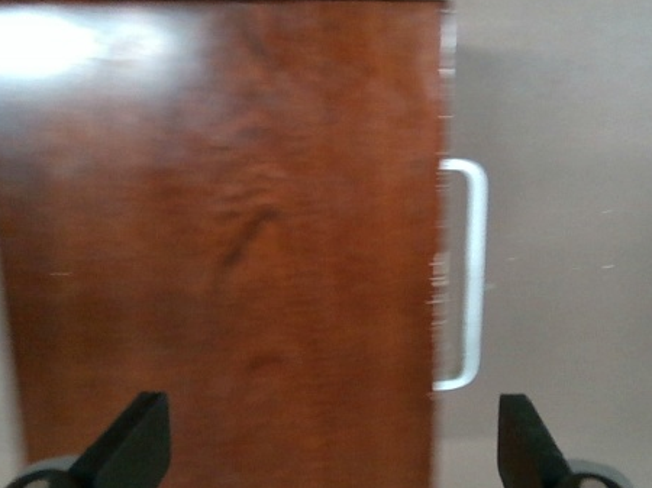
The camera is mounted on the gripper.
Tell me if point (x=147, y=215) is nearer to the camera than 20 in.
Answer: Yes
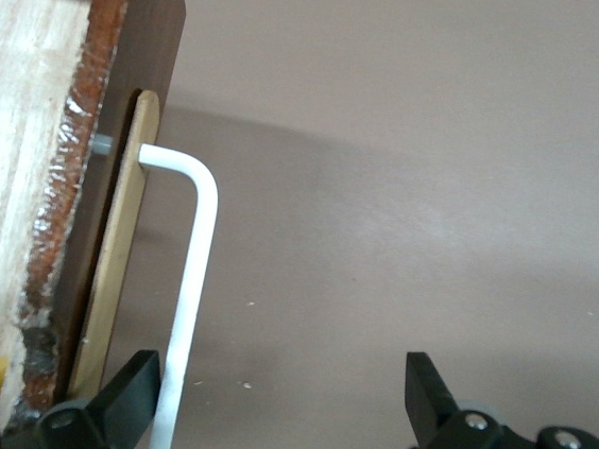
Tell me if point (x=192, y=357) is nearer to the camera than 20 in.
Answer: Yes
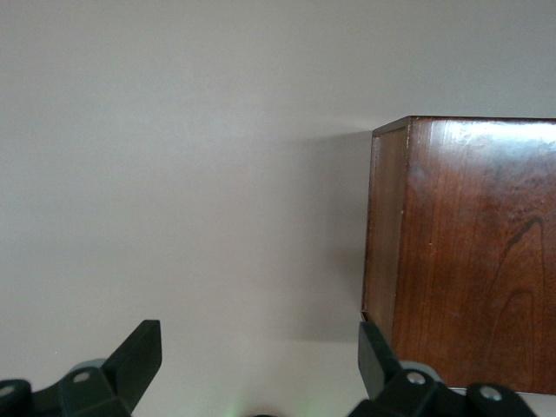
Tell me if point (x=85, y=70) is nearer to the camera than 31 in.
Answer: Yes
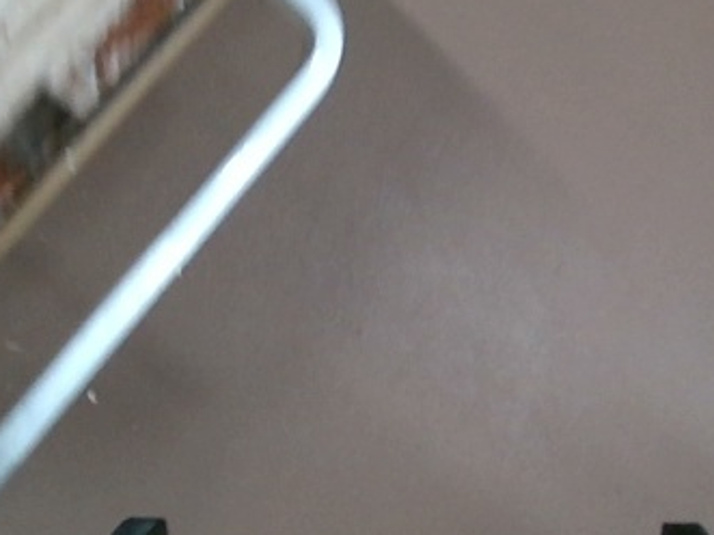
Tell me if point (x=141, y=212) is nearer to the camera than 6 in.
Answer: No
